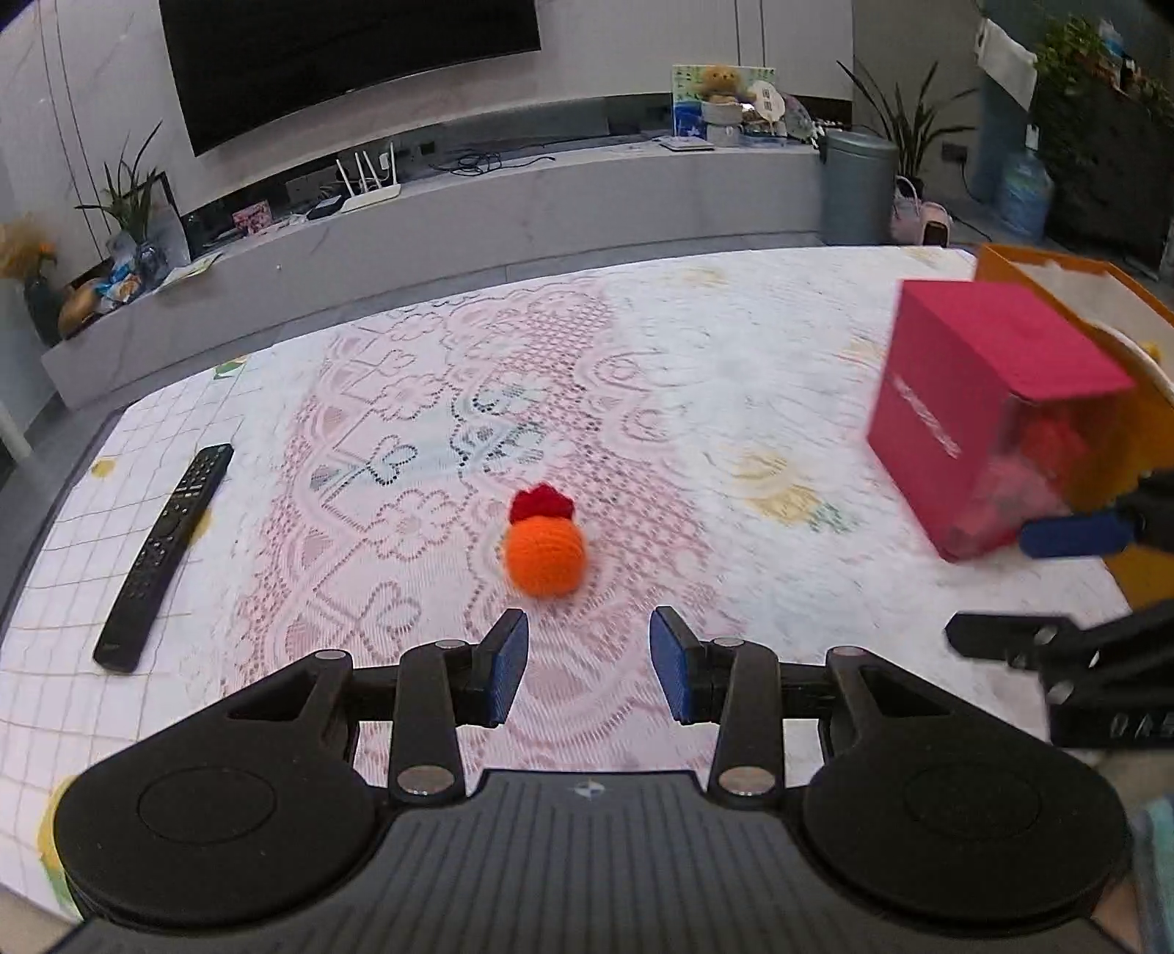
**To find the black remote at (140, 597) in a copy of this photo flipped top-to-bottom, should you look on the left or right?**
Left

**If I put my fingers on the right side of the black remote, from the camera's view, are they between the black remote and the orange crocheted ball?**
Yes

